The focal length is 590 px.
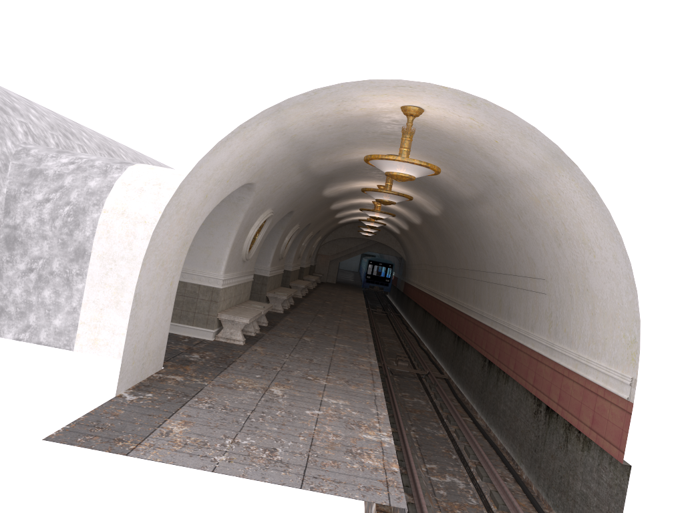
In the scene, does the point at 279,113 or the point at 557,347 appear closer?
the point at 279,113

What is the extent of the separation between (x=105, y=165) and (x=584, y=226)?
683 centimetres

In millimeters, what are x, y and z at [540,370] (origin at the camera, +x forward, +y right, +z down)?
(9556, 3195, 1837)

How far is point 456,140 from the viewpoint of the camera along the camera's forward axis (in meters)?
8.65

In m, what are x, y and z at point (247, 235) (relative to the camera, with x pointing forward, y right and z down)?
(11.90, -1.90, -0.42)

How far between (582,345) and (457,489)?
284 cm

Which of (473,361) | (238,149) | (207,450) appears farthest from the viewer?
(473,361)

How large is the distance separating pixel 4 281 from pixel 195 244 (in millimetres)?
3358

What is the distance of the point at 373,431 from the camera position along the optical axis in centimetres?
699

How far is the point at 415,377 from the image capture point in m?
17.0

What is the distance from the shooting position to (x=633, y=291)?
652 centimetres

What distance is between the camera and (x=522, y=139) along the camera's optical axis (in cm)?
704

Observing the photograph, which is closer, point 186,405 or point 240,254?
point 186,405

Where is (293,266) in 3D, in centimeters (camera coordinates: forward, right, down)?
(2340, -191, 41)

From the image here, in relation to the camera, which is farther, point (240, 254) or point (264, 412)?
point (240, 254)

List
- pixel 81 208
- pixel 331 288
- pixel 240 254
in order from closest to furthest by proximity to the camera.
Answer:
pixel 81 208
pixel 240 254
pixel 331 288

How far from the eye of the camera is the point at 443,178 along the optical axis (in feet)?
38.8

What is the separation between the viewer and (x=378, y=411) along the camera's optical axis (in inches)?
313

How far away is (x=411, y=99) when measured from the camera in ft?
23.8

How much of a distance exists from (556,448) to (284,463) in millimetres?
4836

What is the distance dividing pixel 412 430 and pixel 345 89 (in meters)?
7.22

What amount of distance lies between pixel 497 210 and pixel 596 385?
402 centimetres

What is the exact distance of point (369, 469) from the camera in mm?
5713
